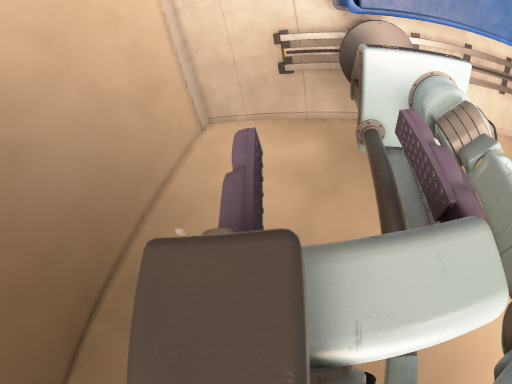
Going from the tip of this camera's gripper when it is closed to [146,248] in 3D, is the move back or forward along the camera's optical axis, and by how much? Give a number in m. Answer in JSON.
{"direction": "back", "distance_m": 0.074}

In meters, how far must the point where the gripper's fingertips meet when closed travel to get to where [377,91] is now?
0.553

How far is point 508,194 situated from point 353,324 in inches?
14.06

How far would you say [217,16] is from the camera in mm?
1178

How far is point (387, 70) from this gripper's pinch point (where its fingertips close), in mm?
547

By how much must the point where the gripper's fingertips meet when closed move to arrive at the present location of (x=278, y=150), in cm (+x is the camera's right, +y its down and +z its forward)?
(13.2, -22.0, 125.5)

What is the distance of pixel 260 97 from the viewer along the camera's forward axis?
1561 millimetres

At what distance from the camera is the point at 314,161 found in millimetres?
1239

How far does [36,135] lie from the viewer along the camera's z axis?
0.552 metres

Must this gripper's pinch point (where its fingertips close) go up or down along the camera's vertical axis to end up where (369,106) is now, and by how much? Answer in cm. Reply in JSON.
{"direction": "up", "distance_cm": 20.2}

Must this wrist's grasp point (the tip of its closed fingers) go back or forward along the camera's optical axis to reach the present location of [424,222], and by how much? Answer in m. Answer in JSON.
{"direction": "forward", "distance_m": 0.309}

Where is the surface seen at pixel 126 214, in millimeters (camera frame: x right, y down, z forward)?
(-650, 113, 1042)

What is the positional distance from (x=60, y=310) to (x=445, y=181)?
3.700ft

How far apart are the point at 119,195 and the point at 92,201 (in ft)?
0.548

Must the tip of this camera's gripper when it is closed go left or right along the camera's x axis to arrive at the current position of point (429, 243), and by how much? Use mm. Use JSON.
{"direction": "right", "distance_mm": 42}

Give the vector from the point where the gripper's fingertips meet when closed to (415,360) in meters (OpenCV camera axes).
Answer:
(0.208, 0.249, 0.082)

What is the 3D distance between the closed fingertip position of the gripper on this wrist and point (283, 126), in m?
1.526

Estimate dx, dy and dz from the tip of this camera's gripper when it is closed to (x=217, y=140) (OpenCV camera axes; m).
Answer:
(-0.272, -0.334, 1.477)

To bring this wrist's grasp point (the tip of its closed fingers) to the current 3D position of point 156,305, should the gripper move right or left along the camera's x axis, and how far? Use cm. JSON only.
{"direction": "left", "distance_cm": 1.9}

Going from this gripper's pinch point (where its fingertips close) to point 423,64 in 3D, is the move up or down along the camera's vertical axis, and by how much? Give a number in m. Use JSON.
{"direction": "up", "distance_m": 0.291}
